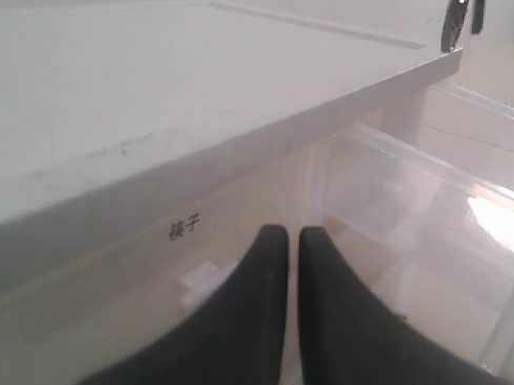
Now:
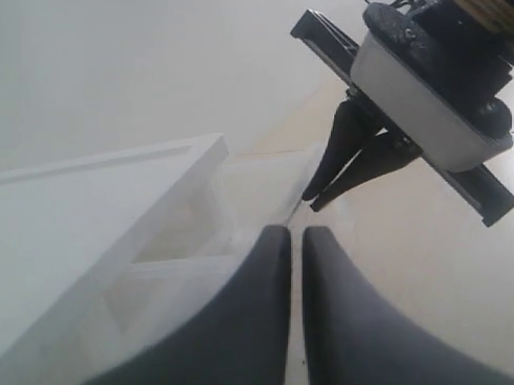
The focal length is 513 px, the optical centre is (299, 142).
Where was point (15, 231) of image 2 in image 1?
[178, 32]
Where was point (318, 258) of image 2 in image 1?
on the gripper
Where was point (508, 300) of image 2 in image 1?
out of view
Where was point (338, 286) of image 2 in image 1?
on the gripper
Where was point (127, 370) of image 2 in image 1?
on the gripper
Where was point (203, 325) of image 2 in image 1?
on the gripper
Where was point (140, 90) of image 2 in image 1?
out of view
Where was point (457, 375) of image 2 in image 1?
on the gripper
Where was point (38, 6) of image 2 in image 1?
out of view
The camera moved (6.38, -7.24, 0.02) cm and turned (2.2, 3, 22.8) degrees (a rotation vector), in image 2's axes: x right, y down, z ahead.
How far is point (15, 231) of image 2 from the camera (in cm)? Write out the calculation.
In image 1: (178, 32)
Lens distortion: small
Without the rotation = (178, 32) rotated by (-2.2, -3, -22.8) degrees = (121, 112)
Shift in y = 112 - 231 = -119 px
Pixels from centre = 112 - 142 = -30 px
Depth = (focal length * move down - pixels from centre * move ahead) / shift = (513 * (-7.24) - (-30) * 0.02) / (-119) = (-3714.12 - (-0.6)) / (-119) = -3713.52 / (-119) = 31.2 cm
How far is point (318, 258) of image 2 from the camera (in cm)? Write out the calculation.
In image 1: it moves with the camera, so can't triangulate
Depth ≈ 9.7 cm
